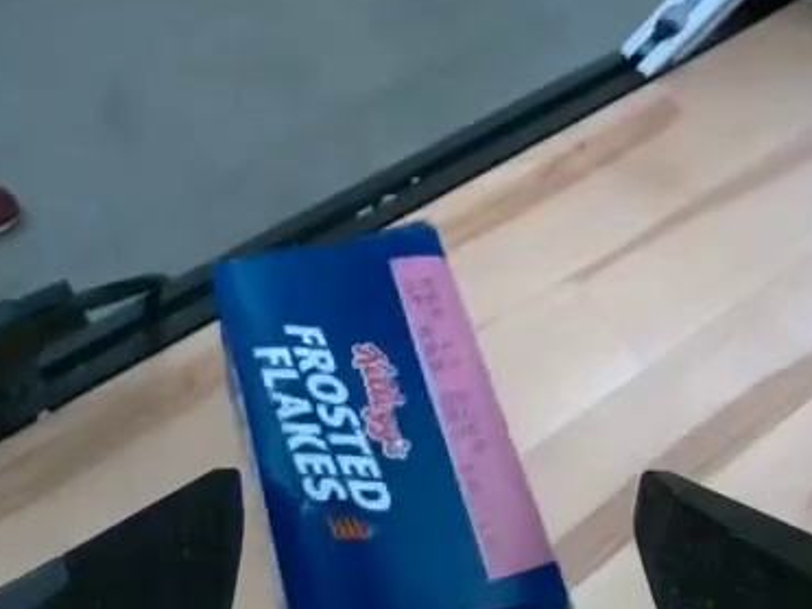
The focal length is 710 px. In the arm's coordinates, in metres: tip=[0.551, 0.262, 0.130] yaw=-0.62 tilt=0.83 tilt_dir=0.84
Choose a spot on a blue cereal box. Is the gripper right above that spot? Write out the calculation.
Blue cereal box: at (415, 553)
Going straight down, the gripper lands at: (442, 501)
Offset right in the picture ≈ -0.006 m
Offset up in the picture ≈ -0.009 m
Picture right, in the arm's axes = (cos(yaw), sin(yaw)) = (cos(-0.62), sin(-0.62)) = (0.814, -0.581)
Picture up, in the arm's axes = (-sin(yaw), cos(yaw)) = (0.581, 0.814)
Move = offset right × picture right + offset up × picture up = -0.006 × (0.814, -0.581) + (-0.009) × (0.581, 0.814) = (-0.010, -0.004) m
New position = tip + move = (0.551, 0.262) + (-0.010, -0.004) = (0.541, 0.258) m
Length of the move = √((-0.010)² + (-0.004)²) = 0.011 m
Lined up (within 0.02 m)? 0.011 < 0.02, so yes
